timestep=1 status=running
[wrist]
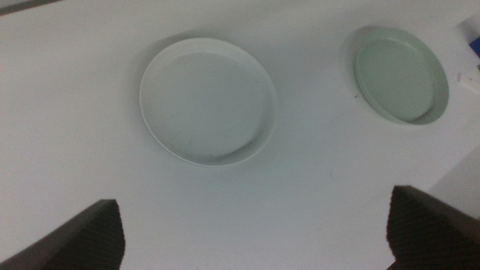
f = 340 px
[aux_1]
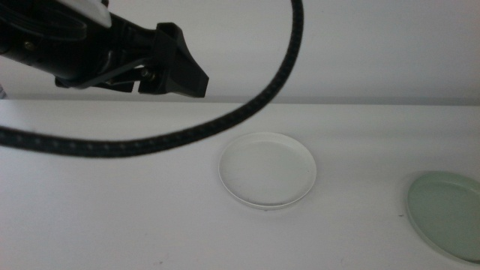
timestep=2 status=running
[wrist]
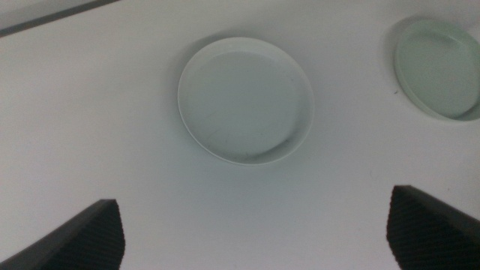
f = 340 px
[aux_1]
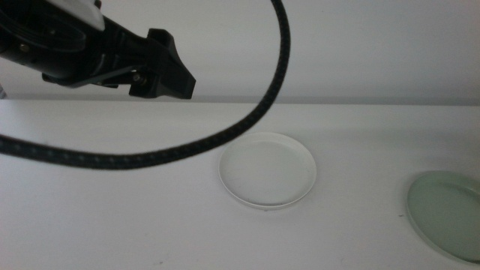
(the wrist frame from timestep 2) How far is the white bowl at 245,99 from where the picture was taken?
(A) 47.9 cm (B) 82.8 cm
(A) 47.9 cm
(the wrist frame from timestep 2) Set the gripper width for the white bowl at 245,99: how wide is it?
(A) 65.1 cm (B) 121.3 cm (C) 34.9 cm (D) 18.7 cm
(D) 18.7 cm
